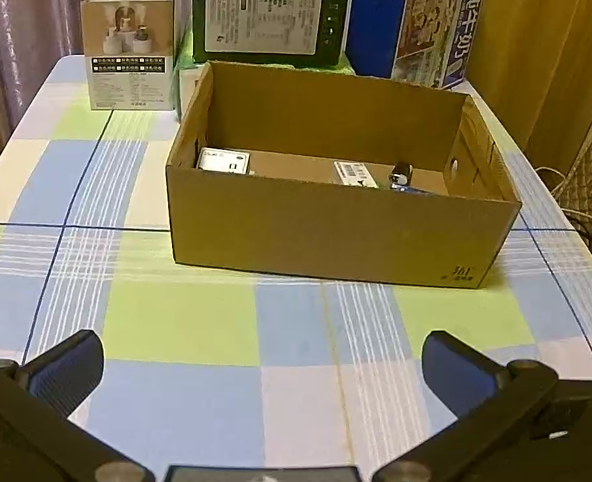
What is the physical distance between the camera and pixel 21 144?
2.020 feet

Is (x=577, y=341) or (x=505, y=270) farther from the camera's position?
(x=505, y=270)

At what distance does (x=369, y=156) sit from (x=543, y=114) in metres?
0.677

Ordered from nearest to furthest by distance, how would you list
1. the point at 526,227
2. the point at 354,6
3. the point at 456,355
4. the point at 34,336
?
the point at 456,355 → the point at 34,336 → the point at 526,227 → the point at 354,6

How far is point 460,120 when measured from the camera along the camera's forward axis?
60.4 cm

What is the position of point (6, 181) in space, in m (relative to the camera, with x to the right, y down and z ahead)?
(-0.382, -0.076, 0.561)

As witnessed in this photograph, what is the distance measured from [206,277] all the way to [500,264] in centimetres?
34.9

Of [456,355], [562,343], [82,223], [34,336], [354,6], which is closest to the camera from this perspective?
[456,355]

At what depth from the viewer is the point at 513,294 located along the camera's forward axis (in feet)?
1.735

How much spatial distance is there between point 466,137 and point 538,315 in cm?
23.3

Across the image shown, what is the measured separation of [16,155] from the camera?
60.0 cm

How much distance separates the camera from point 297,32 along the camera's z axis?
2.022 ft

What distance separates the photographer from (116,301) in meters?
0.464

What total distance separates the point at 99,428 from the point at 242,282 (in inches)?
8.24

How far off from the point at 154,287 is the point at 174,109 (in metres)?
0.314

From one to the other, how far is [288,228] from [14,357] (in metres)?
0.292

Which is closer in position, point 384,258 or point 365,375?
point 365,375

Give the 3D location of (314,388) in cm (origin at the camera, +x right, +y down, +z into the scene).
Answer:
(1.7, 13.2, 42.3)

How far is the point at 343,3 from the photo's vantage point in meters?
0.592

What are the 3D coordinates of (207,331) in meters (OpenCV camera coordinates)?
(-0.083, 0.087, 0.455)

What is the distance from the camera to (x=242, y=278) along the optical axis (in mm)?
508

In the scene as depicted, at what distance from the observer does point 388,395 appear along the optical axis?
1.397 ft

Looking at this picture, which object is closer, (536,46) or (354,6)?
(354,6)
